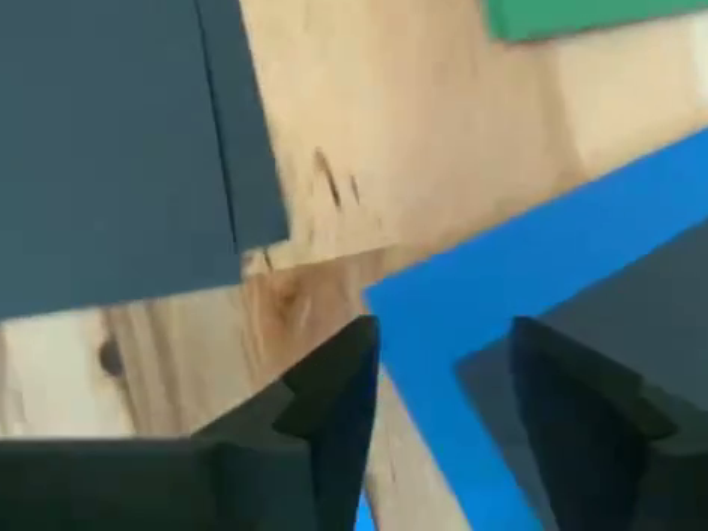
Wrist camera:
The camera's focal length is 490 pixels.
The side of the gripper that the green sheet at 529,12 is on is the right.
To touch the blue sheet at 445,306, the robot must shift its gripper 0.00 meters left, 0.00 meters up and 0.02 meters forward.
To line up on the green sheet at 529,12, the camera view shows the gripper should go up.
